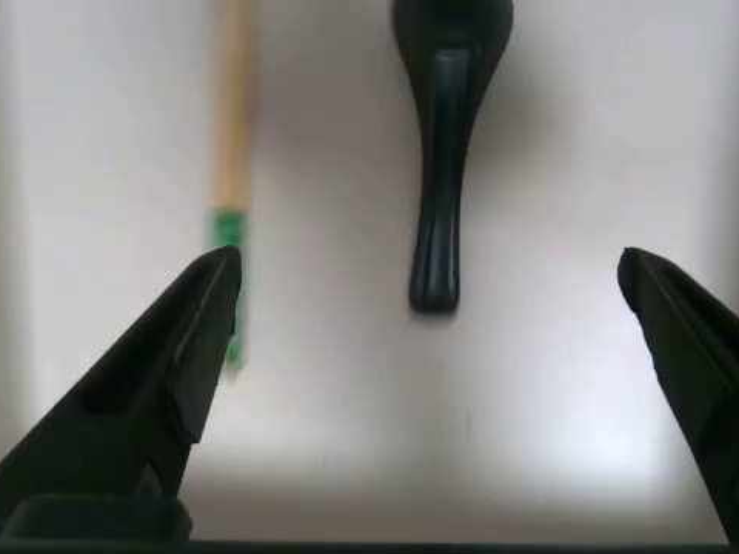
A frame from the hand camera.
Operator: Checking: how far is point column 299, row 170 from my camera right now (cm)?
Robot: It's roughly 24 centimetres from the lens.
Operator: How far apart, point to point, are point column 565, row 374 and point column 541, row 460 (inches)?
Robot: Around 2 inches, point to point.
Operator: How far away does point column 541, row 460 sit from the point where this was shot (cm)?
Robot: It's about 25 centimetres away.
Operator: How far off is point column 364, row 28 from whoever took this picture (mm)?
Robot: 215 millimetres from the camera.
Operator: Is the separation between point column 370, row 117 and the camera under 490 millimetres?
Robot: Yes.
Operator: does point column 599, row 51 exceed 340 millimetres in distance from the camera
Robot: No.
